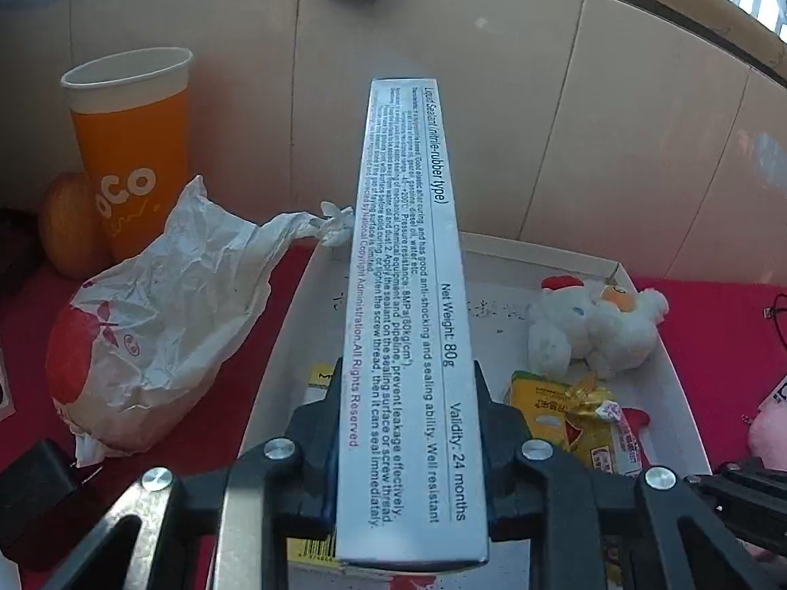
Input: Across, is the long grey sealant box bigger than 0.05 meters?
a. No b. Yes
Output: a.
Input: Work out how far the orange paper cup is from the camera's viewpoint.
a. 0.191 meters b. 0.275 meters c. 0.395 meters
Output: a.
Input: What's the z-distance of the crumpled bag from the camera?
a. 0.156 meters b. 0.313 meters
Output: a.
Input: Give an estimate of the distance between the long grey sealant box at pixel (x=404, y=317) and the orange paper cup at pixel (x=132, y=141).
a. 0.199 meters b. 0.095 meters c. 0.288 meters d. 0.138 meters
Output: a.
